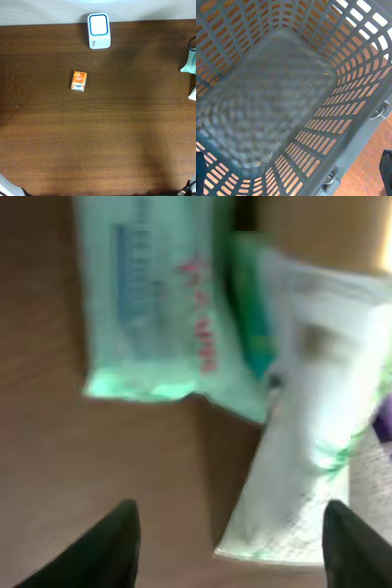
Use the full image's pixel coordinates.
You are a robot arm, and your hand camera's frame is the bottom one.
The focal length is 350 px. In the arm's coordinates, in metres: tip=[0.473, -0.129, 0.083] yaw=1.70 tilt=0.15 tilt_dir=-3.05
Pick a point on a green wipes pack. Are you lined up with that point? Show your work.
Green wipes pack: at (153, 294)
Spot straight below the gripper: (225, 413)
Gap right in the picture ≈ -0.025 m
Gap up in the picture ≈ 0.059 m
Picture right, in the arm's axes = (cos(yaw), sin(yaw)) = (cos(1.70), sin(1.70)) = (-0.129, 0.992)
Picture up, in the arm's axes = (-sin(yaw), cos(yaw)) = (-0.992, -0.129)
Move = gap right * picture right + gap up * picture up = -0.025 * (-0.129, 0.992) + 0.059 * (-0.992, -0.129) = (-0.055, -0.032) m
Target = tip + move = (0.473, -0.129) + (-0.055, -0.032) = (0.418, -0.161) m
Length of the move = sqrt((-0.055)^2 + (-0.032)^2) = 0.064 m
Lined up (within 0.02 m)? 0.064 >= 0.02, so no
